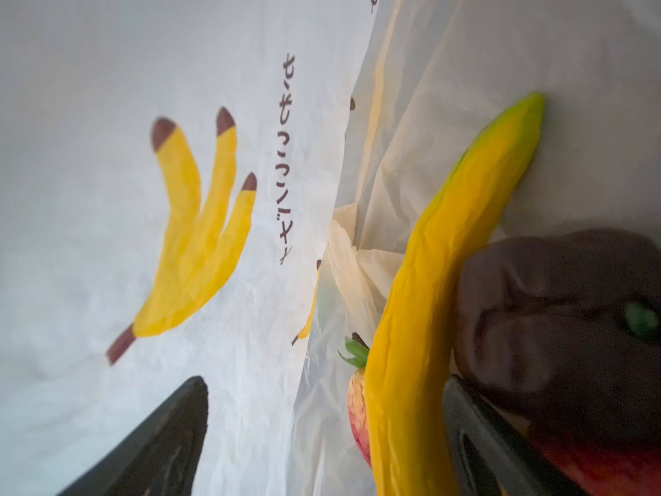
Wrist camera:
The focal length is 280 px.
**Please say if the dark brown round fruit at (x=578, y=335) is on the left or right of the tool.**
right

